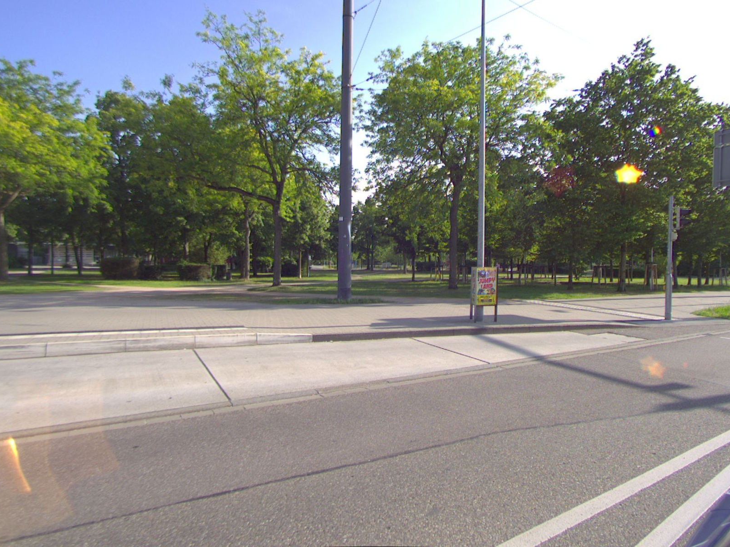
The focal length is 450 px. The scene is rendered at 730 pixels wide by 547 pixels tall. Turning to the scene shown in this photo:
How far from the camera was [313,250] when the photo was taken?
162ft

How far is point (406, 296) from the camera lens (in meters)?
18.0

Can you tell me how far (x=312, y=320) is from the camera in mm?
10168

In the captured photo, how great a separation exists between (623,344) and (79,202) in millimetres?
39495

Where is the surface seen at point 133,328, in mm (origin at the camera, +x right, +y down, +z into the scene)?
(-4043, 935, 8054)

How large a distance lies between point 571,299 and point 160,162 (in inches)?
769

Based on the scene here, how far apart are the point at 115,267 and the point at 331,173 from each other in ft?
73.0

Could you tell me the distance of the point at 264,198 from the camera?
2269cm

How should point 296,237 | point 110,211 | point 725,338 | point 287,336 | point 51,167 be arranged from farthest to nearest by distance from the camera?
point 296,237
point 110,211
point 51,167
point 725,338
point 287,336

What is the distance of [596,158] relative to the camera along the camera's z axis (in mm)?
21560

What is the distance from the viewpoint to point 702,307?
15.0 meters

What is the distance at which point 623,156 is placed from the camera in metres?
21.6

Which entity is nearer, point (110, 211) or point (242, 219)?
point (242, 219)

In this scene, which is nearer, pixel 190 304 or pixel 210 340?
pixel 210 340

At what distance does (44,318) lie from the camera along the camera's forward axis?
9.41 meters

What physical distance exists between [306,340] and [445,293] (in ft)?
39.2

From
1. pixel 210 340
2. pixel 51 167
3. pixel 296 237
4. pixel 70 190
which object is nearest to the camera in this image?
pixel 210 340

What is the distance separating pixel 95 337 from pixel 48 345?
2.04ft

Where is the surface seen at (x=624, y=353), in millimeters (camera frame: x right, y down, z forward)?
(4582, 1349, 7886)

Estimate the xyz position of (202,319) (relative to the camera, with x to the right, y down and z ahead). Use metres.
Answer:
(-3.43, 0.94, 9.69)

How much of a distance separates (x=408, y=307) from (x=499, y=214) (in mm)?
18487

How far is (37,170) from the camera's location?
2411cm
